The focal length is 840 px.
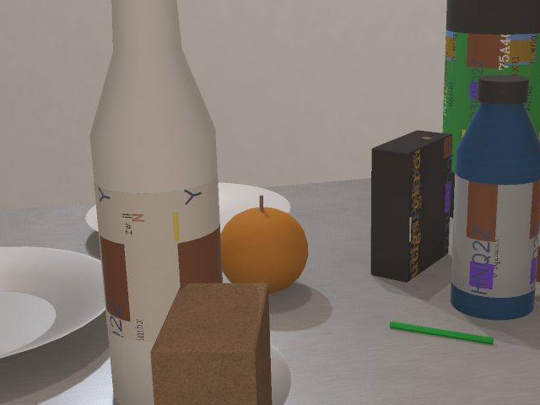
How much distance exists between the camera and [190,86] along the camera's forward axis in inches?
15.61

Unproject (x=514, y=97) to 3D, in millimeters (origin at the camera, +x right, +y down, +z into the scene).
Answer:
(142, -61, 487)

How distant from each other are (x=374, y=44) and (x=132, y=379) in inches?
98.15

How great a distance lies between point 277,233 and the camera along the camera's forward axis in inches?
21.29

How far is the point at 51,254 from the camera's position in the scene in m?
0.595

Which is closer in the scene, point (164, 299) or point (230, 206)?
point (164, 299)

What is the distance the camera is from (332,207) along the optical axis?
0.748m

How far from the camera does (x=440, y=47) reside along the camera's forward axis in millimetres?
2760

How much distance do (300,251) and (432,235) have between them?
0.356 ft

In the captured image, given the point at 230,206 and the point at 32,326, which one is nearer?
the point at 32,326

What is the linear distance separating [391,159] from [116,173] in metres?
0.227

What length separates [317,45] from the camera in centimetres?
284.3

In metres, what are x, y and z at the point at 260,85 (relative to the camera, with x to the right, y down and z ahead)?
(-0.033, -0.405, 2.924)

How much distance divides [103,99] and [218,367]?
5.98 inches

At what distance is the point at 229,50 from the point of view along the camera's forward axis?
2.910 m

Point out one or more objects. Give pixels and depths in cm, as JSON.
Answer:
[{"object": "box", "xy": [410, 203], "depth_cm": 56.2}, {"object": "bottle", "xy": [497, 204], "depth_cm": 49.4}]

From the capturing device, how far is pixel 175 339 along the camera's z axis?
313 millimetres
